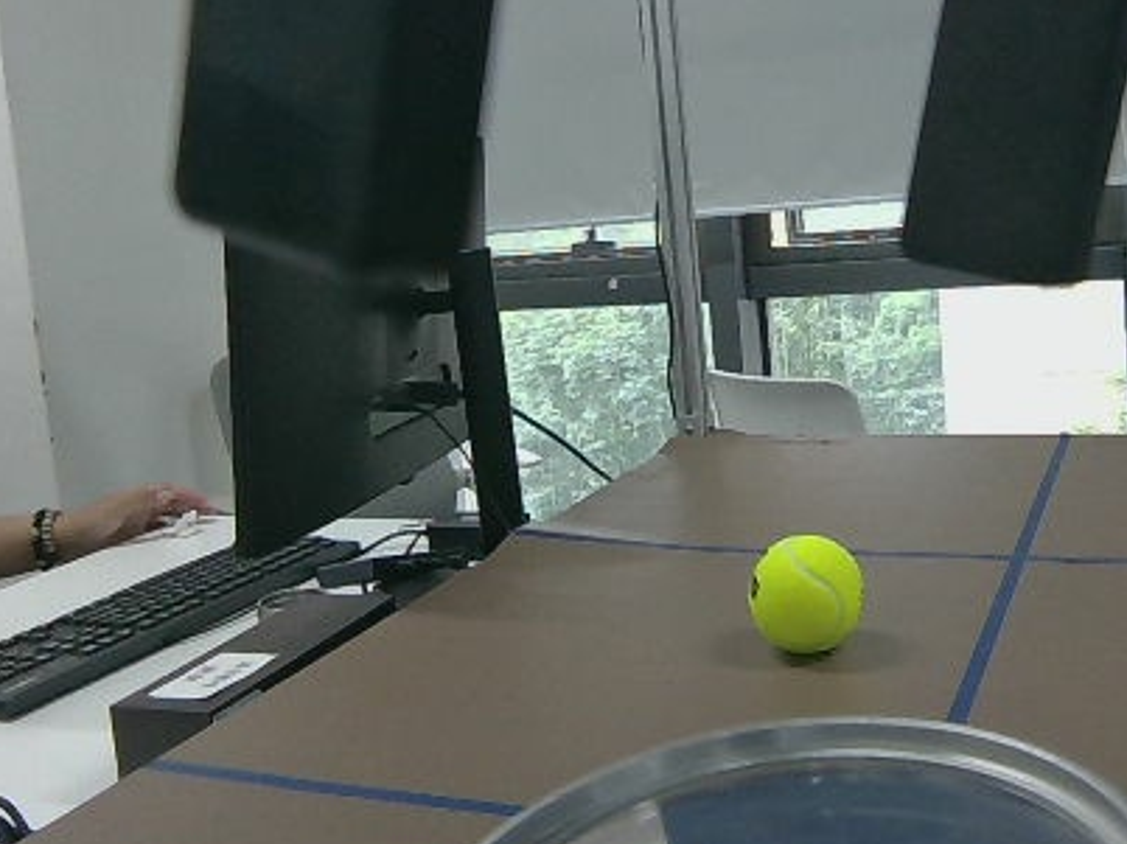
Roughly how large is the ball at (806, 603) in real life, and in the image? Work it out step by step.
True size ≈ 6.6 cm
Endpoints: (806, 536), (806, 654)
Size in the image = 654 − 536 = 118 px
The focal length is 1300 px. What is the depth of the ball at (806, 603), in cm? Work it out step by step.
Distance from the camera = focal length × true size / size in the image = 1300 × 6.6 / 118 = 72.7 cm
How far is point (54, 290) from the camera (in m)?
2.10
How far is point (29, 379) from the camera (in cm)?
207.9
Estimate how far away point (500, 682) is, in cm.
75.1
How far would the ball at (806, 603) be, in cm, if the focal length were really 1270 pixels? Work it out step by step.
Distance from the camera = focal length × true size / size in the image = 1270 × 6.6 / 118 = 71.0 cm
